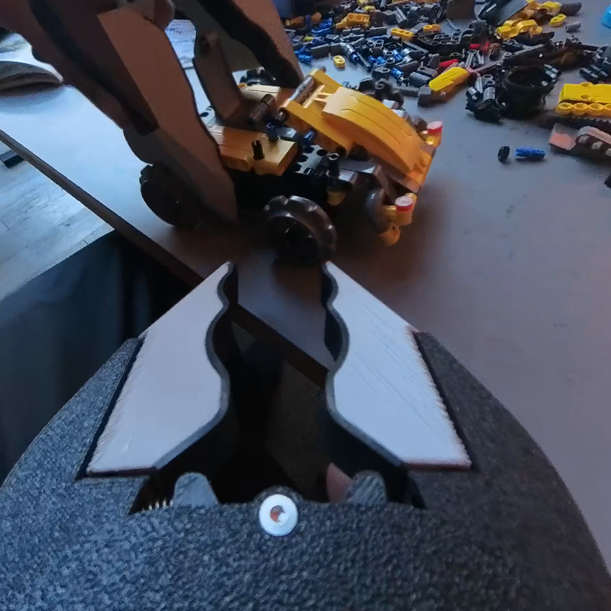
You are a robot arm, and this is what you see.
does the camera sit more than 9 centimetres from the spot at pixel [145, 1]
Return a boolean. true
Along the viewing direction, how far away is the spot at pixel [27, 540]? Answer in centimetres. 4.9 centimetres
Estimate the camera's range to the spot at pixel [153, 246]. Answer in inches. 7.9 inches
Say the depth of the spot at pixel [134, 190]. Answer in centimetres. 22.4 centimetres
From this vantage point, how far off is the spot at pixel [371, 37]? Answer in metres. 0.313 metres
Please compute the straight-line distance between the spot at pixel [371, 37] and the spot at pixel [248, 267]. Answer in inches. 10.9 inches
